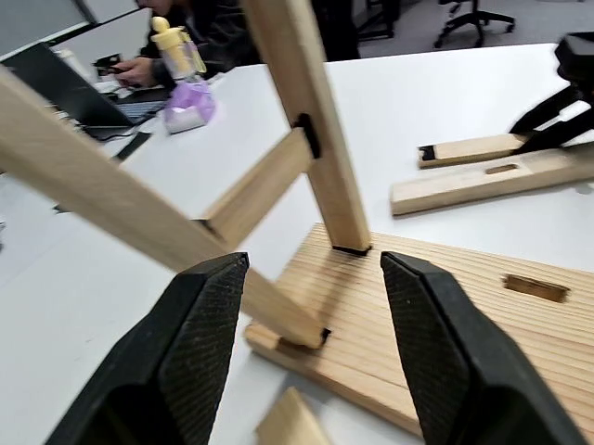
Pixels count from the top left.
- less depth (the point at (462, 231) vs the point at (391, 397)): point at (391, 397)
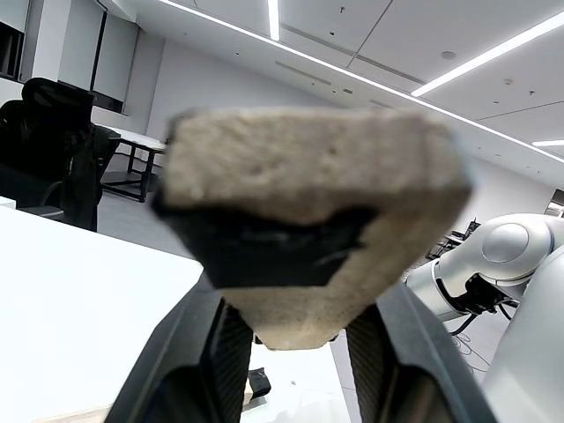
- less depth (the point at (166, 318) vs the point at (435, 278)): point at (166, 318)
